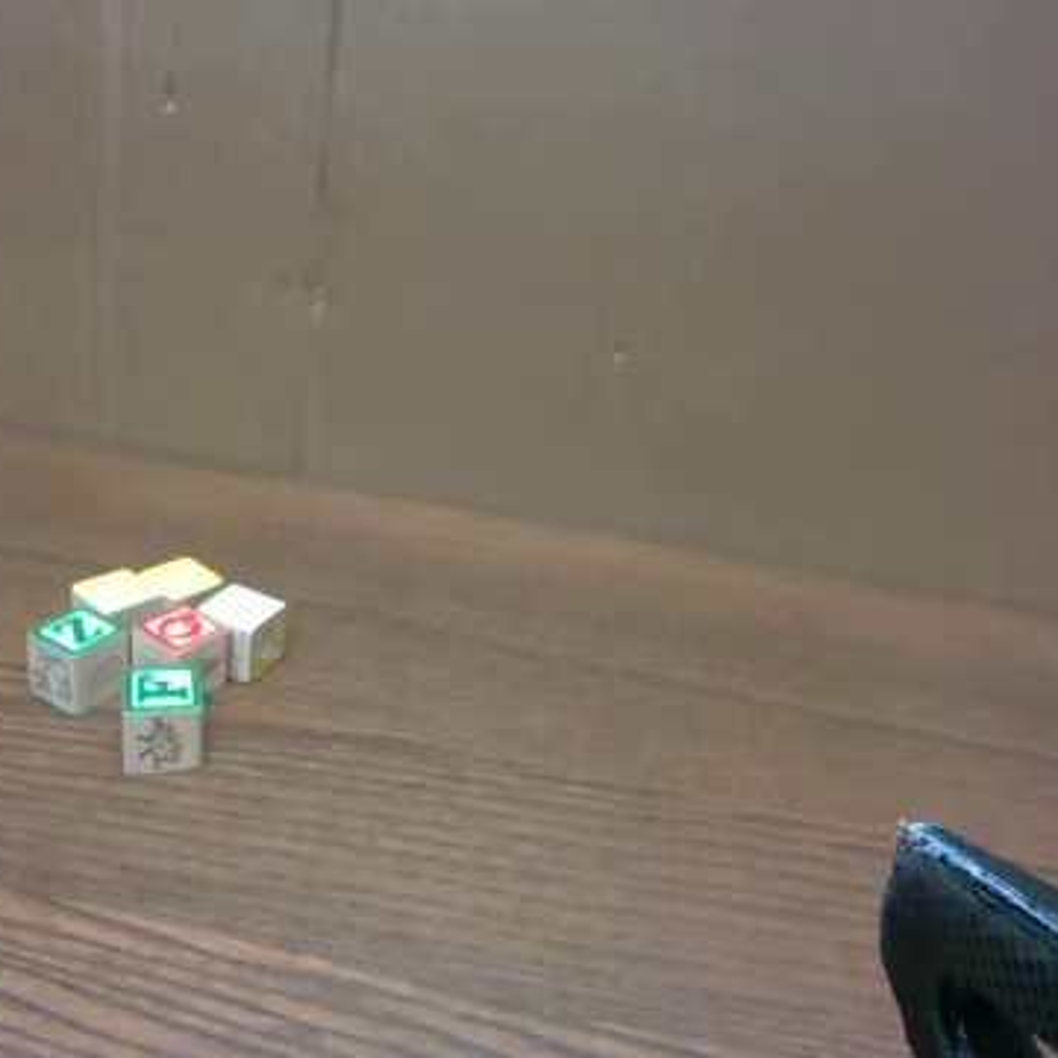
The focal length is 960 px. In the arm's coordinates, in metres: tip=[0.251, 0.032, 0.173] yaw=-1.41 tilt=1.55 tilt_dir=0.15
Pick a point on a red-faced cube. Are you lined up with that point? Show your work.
Red-faced cube: at (180, 636)
Spot straight below the gripper: below the picture
Error right in the picture ≈ -0.084 m
Error up in the picture ≈ 0.276 m
Picture right, in the arm's axes = (cos(yaw), sin(yaw)) = (cos(-1.41), sin(-1.41)) = (0.160, -0.987)
Picture up, in the arm's axes = (-sin(yaw), cos(yaw)) = (0.987, 0.160)
Move = error right * picture right + error up * picture up = -0.084 * (0.160, -0.987) + 0.276 * (0.987, 0.160) = (0.259, 0.127) m
Target = tip + move = (0.251, 0.032) + (0.259, 0.127) = (0.510, 0.159) m
Length of the move = sqrt(0.259^2 + 0.127^2) = 0.288 m
Lined up (within 0.02 m)? 0.288 >= 0.02, so no
